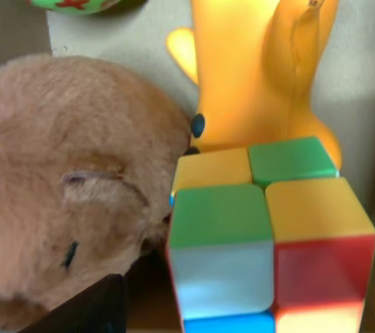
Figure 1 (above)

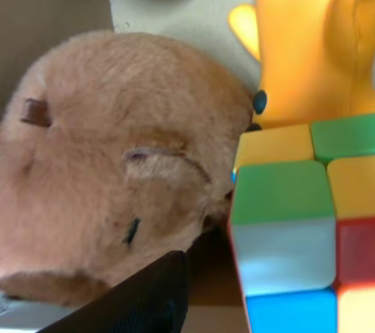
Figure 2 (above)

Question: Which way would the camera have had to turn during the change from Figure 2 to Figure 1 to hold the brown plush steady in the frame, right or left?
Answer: Left.

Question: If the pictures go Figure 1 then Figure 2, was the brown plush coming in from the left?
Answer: Yes.

